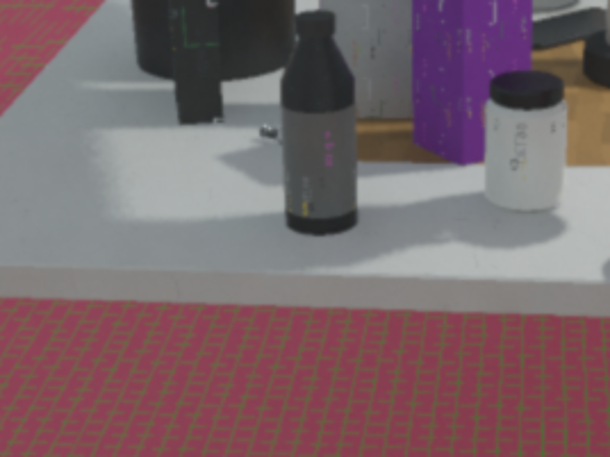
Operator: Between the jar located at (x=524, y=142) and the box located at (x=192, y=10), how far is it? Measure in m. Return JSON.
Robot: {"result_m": 0.36}
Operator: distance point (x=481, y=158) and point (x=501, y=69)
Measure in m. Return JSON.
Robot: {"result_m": 0.08}
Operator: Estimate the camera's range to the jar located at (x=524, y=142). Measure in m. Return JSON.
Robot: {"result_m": 1.23}
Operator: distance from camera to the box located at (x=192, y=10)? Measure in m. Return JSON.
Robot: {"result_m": 1.43}
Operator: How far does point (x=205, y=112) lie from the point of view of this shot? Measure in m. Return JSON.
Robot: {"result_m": 1.47}
